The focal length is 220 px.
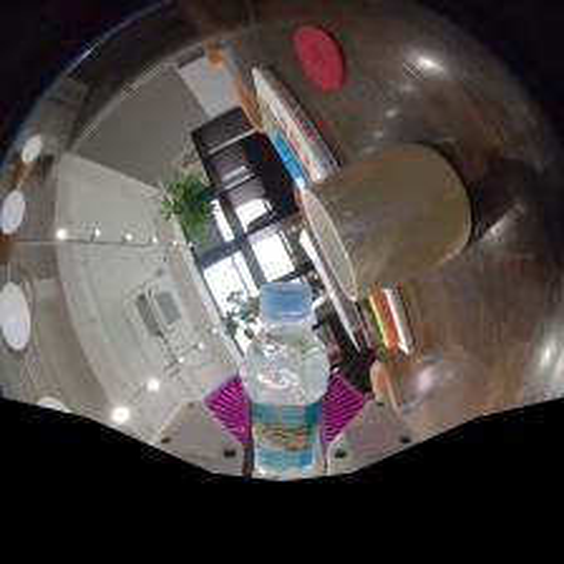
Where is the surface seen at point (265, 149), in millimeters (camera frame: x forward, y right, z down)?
(1414, -127, -969)

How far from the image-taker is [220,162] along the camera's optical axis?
1597 mm

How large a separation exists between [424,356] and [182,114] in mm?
4209

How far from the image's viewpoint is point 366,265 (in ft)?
0.392

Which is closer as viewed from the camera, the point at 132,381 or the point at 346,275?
the point at 346,275

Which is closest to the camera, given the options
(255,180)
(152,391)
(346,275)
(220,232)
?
(346,275)

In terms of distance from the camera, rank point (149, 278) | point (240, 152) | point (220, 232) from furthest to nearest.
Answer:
point (220, 232) → point (149, 278) → point (240, 152)

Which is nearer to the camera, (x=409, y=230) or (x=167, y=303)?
(x=409, y=230)

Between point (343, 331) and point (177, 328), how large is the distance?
9.846ft

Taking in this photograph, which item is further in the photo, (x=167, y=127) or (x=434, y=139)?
(x=167, y=127)

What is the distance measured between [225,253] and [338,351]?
5120 millimetres

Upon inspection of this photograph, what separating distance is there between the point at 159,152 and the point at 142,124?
40.59 inches

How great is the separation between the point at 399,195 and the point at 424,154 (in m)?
0.041

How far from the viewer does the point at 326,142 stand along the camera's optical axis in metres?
0.271

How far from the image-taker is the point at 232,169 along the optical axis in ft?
5.885

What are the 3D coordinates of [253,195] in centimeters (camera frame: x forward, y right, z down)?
(171.6, -24.6, -71.2)

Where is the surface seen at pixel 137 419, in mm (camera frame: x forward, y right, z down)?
(2186, -2165, 2052)

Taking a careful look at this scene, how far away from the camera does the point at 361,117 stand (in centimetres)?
15.1

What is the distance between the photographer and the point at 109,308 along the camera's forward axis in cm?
300.9

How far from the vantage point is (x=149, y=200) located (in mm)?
4799

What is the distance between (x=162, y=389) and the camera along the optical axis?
11.066ft

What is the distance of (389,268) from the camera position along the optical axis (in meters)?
0.122

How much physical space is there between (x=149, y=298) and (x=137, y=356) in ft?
4.245
